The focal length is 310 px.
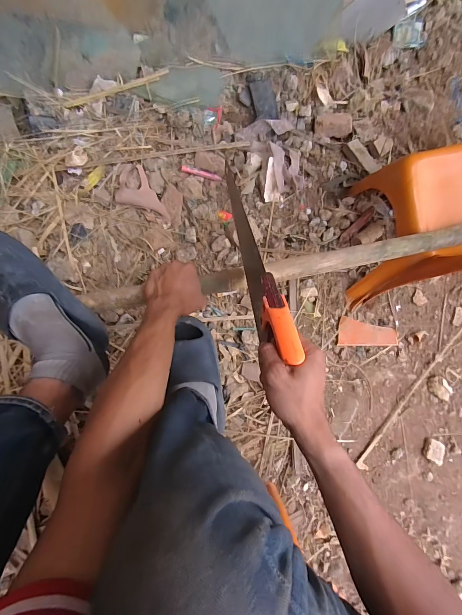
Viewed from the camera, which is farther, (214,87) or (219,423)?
(214,87)

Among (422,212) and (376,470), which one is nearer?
(422,212)

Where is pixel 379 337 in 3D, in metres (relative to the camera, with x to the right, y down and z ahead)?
(0.365, 0.074, 0.772)

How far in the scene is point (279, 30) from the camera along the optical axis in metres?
0.746

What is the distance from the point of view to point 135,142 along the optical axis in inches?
27.64

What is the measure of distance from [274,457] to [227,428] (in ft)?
0.393

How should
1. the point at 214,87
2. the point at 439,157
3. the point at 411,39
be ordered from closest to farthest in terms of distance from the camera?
the point at 439,157
the point at 214,87
the point at 411,39

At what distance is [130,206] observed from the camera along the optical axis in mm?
686

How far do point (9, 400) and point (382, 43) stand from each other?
3.827ft

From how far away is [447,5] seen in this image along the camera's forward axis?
34.01 inches

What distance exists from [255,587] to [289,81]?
966 mm

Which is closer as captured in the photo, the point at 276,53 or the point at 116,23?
the point at 116,23

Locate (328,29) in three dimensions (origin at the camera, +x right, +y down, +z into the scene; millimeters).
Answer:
(237, -674, 759)

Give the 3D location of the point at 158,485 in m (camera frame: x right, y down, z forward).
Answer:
(-0.049, 0.119, 0.209)

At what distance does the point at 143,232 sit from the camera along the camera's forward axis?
688 mm

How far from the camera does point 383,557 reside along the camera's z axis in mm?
308

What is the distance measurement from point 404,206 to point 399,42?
0.574m

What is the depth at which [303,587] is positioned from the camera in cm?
19.2

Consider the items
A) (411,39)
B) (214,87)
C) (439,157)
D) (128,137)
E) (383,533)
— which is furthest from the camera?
(411,39)

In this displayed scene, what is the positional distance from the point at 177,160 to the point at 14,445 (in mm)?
633

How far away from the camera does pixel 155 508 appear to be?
18.6 cm

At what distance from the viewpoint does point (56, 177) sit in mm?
650

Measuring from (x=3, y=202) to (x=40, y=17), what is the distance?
0.354 meters
